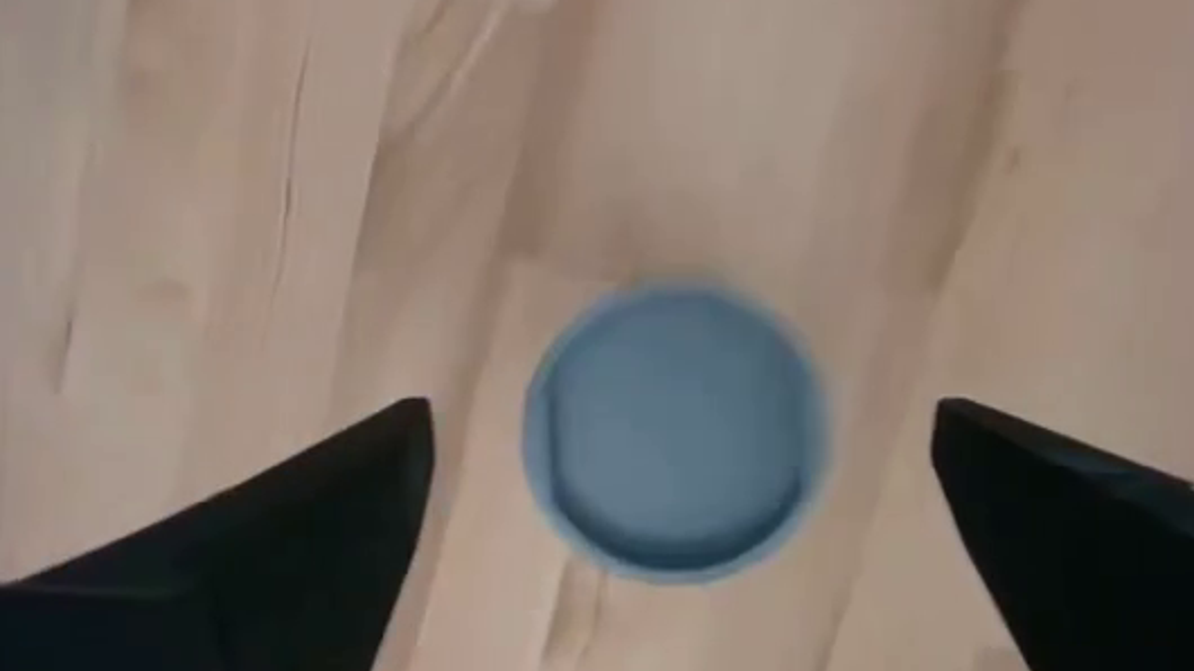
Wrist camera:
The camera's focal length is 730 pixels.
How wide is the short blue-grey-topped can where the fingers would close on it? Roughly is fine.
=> 6 centimeters
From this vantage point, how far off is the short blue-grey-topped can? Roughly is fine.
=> 16 centimeters
